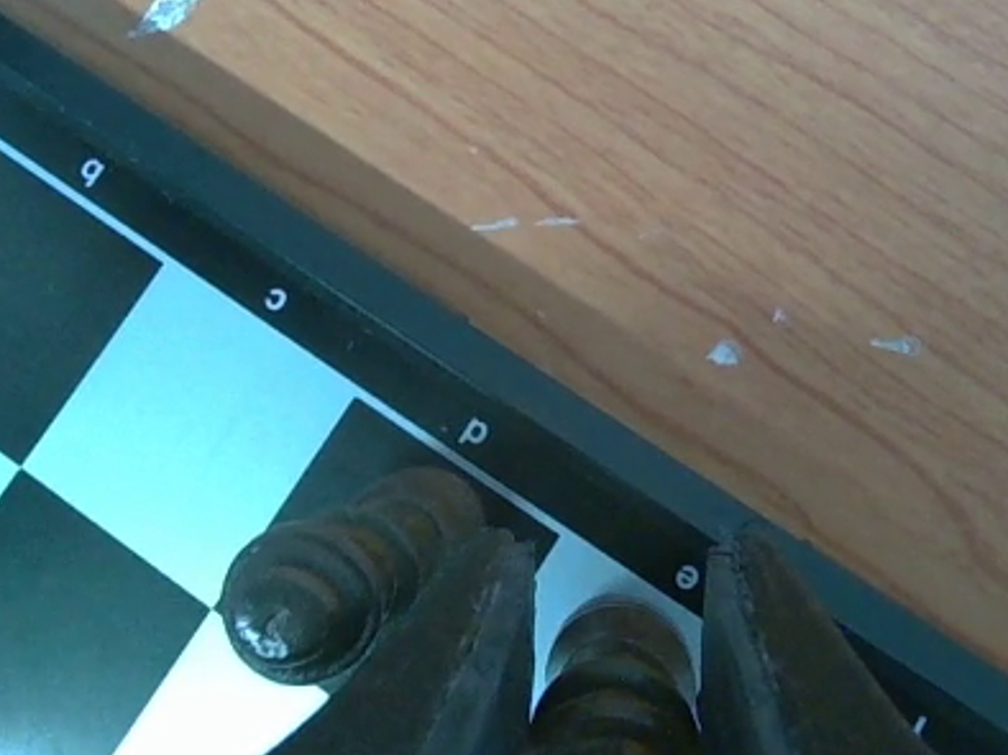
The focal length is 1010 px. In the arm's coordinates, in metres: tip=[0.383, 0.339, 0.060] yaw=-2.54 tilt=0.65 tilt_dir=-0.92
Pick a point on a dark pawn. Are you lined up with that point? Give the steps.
Dark pawn: pixel (313, 592)
Spot straight below the gripper: (641, 540)
Gap right in the image: about -0.024 m
Gap up in the image: about 0.002 m
Image right, in the arm's axes = (cos(yaw), sin(yaw)) = (cos(-2.54), sin(-2.54)) = (-0.824, -0.566)
Image up, in the arm's axes = (-sin(yaw), cos(yaw)) = (0.566, -0.824)
Move = gap right * image right + gap up * image up = -0.024 * (-0.824, -0.566) + 0.002 * (0.566, -0.824) = (0.021, 0.012) m
New position = tip + move = (0.383, 0.339) + (0.021, 0.012) = (0.404, 0.351) m
Length of the move = sqrt(0.021^2 + 0.012^2) = 0.024 m
Lined up (within 0.02 m)? 0.024 >= 0.02, so no
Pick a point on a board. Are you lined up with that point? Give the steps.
Board: pixel (90, 362)
Spot straight below the gripper: (641, 540)
Gap right in the image: about -0.072 m
Gap up in the image: about 0.023 m
Image right, in the arm's axes = (cos(yaw), sin(yaw)) = (cos(-2.54), sin(-2.54)) = (-0.824, -0.566)
Image up, in the arm's axes = (-sin(yaw), cos(yaw)) = (0.566, -0.824)
Move = gap right * image right + gap up * image up = -0.072 * (-0.824, -0.566) + 0.023 * (0.566, -0.824) = (0.072, 0.022) m
New position = tip + move = (0.383, 0.339) + (0.072, 0.022) = (0.455, 0.361) m
Length of the move = sqrt(0.072^2 + 0.022^2) = 0.075 m
Lined up (within 0.02 m)? 0.075 >= 0.02, so no
